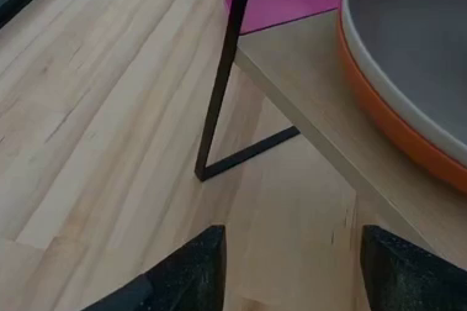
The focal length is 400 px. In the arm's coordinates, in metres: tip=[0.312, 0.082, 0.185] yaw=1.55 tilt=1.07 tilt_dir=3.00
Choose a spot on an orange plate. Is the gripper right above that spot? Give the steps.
Orange plate: pixel (442, 158)
Spot straight below the gripper: below the picture
Offset right in the picture ~ 0.075 m
Offset up in the picture ~ 0.065 m
Picture right, in the arm's axes = (cos(yaw), sin(yaw)) = (cos(1.55), sin(1.55)) = (0.021, 1.000)
Picture up, in the arm's axes = (-sin(yaw), cos(yaw)) = (-1.000, 0.021)
Move = offset right * picture right + offset up * picture up = 0.075 * (0.021, 1.000) + 0.065 * (-1.000, 0.021) = (-0.063, 0.076) m
Goal = tip + move = (0.312, 0.082) + (-0.063, 0.076) = (0.249, 0.158) m
Length of the move = sqrt((-0.063)**2 + 0.076**2) = 0.099 m
Lined up (within 0.02 m)? 0.099 >= 0.02, so no
